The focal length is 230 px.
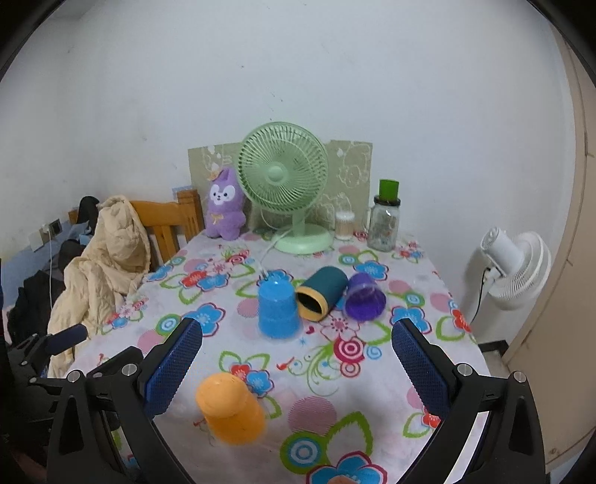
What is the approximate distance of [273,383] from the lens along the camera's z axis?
27.5cm

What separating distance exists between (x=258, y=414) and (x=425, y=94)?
837 millimetres

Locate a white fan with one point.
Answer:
[514,268]

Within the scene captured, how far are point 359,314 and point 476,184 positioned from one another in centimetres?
64.6

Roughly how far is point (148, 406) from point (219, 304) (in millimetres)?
387

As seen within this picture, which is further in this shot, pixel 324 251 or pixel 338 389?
pixel 324 251

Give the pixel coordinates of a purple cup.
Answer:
[364,302]

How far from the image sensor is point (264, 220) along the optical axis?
0.751 meters

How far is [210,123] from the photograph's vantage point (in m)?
0.621

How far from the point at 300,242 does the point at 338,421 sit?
456 mm

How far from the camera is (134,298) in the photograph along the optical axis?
0.424 meters

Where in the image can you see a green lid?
(389, 190)

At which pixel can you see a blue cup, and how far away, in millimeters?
(278, 311), 320 millimeters

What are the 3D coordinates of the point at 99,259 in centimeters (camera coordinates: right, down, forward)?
(-72.4, 1.7, 61.5)

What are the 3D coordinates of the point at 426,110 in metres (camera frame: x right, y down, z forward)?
(0.395, -0.436, 0.509)

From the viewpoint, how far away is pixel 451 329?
329 mm

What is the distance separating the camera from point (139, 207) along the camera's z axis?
75.1 cm

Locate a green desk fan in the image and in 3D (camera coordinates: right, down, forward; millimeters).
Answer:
[285, 186], at (-22, -147, 481)

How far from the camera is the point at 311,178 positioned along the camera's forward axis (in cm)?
47.3

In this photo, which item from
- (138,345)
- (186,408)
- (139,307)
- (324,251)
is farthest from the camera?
(324,251)

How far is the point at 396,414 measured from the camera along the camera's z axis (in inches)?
8.53

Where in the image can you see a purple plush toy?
[224, 205]

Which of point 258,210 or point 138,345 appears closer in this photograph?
point 138,345
